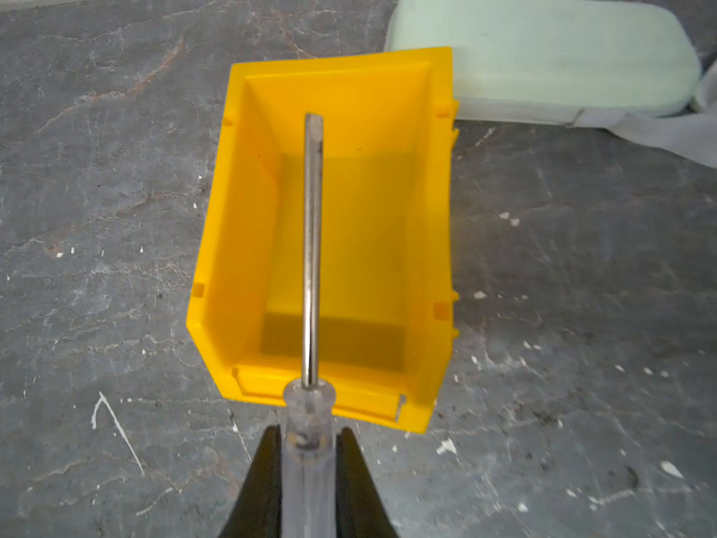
how far away is pixel (4, 426) from the bin @ (217, 260)
Say it as you would aloud. -> ten inches
From the camera's point of view, is the bin @ (217, 260) more than 4 inches away? True or false? -> true
Kindly provide the distance between pixel (79, 297) and pixel (251, 377). Say it as you would aloud. -> seven inches
